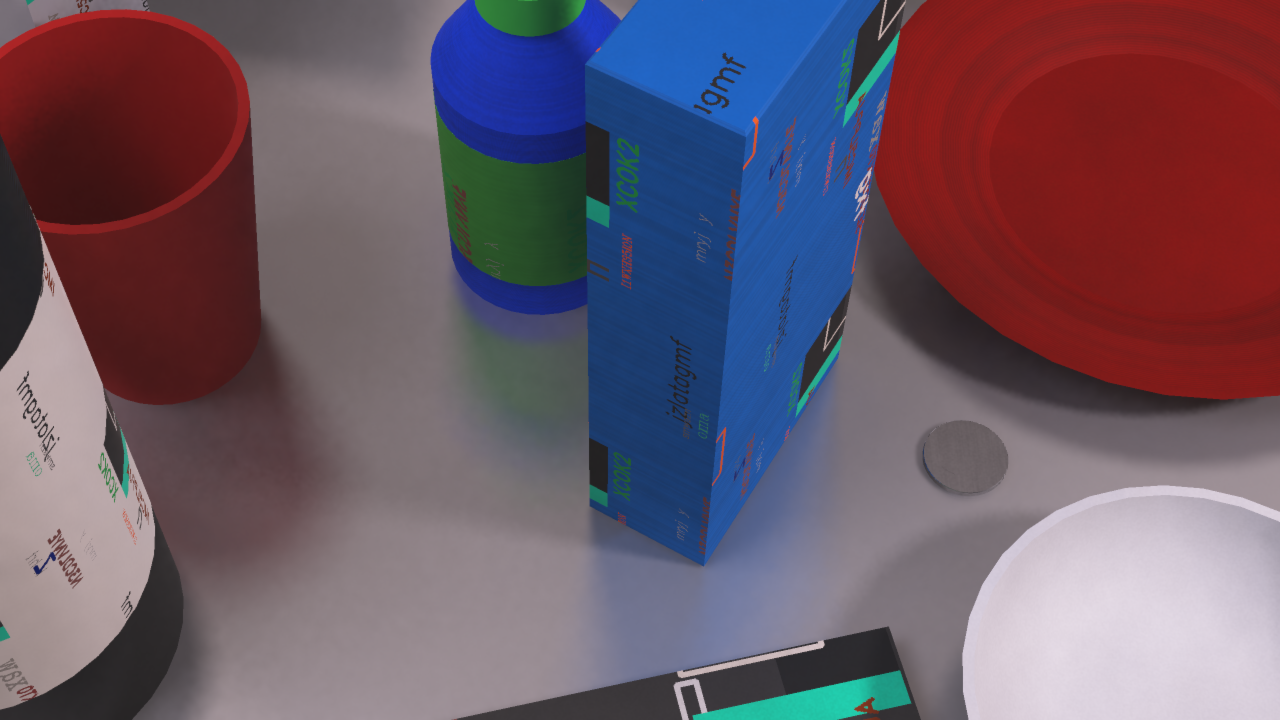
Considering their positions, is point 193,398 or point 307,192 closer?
point 193,398

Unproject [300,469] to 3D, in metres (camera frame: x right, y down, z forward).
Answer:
(-0.098, 0.032, 0.537)

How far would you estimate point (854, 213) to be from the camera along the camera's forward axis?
1.608 feet

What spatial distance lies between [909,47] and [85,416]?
31.2 cm

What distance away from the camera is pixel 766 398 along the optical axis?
495 mm

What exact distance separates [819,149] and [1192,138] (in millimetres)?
231

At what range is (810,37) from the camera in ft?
1.256

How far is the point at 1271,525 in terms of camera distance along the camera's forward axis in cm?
50.0

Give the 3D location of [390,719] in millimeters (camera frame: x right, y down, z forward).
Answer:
(-67, 96, 494)

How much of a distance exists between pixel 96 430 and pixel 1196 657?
0.295 m

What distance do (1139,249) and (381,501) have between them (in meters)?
0.249

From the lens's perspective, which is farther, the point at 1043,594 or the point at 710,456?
the point at 1043,594

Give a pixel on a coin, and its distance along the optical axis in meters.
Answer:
(965, 458), 0.540 meters

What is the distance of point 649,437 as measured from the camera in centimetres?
48.1

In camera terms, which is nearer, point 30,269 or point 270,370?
point 30,269

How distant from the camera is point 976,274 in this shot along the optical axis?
1.843 ft

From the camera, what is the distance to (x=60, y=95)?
51.5cm

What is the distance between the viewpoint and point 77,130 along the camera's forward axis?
52.6 cm
